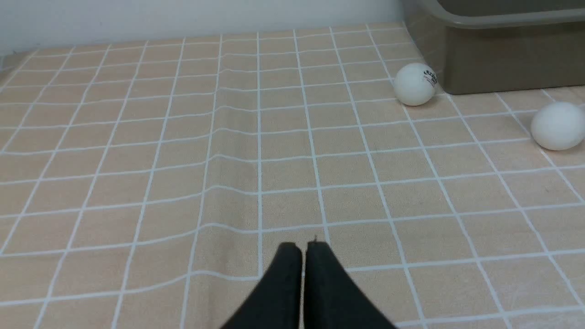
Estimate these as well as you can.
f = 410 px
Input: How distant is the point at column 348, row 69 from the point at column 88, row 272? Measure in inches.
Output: 12.8 inches
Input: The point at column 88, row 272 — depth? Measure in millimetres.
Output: 279 millimetres
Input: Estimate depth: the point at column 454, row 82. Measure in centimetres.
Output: 40.0 centimetres
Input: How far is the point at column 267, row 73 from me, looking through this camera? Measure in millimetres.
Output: 465 millimetres
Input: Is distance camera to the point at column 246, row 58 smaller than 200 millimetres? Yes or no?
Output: no
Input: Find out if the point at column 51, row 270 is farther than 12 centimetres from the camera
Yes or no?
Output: yes
